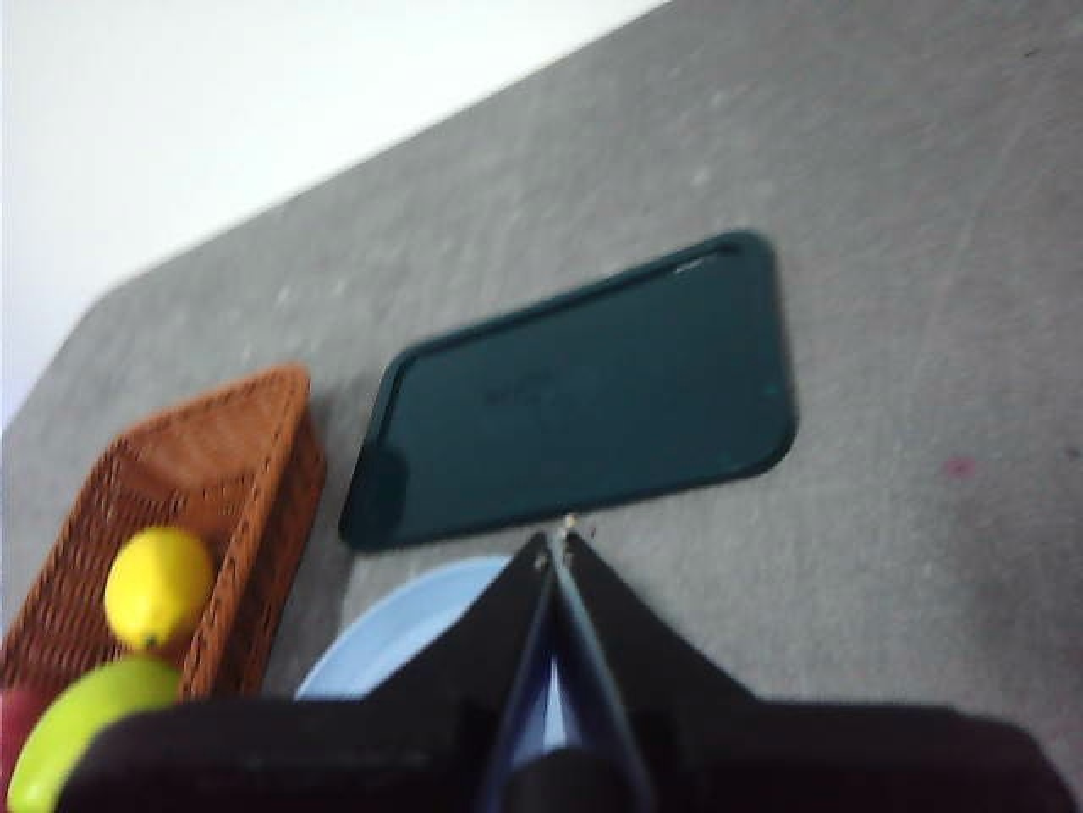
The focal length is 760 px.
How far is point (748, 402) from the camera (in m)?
0.36
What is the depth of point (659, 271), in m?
0.44
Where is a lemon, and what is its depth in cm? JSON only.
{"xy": [159, 580], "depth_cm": 42.2}
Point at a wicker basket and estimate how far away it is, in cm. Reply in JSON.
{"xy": [224, 466], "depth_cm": 53.3}
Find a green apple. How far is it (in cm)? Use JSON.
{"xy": [132, 685], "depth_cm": 36.3}
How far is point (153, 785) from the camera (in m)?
0.05
